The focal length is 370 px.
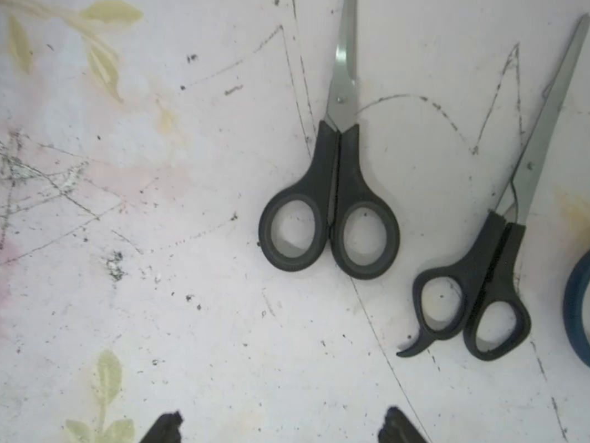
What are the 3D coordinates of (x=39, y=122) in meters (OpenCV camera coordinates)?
(-0.123, -0.044, 0.173)

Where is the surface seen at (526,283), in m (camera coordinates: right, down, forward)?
(0.109, 0.027, 0.183)

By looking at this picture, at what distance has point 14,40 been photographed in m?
0.171

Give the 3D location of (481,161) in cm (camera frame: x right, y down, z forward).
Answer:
(8.7, -2.6, 18.0)

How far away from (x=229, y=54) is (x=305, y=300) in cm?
11.5

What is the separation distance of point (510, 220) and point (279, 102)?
4.69 inches

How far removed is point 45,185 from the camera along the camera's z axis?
175 millimetres

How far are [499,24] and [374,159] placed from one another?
81 mm

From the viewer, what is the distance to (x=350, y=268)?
17.3cm

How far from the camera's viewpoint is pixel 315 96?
17.7cm

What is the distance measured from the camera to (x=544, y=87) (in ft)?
0.588

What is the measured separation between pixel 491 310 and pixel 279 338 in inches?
4.01

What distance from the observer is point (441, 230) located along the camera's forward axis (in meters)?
0.181

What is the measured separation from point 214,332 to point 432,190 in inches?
4.80

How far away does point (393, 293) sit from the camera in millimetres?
182

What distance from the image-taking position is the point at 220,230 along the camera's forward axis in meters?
0.178

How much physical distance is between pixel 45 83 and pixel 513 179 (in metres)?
0.224

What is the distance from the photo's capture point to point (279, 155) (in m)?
0.177
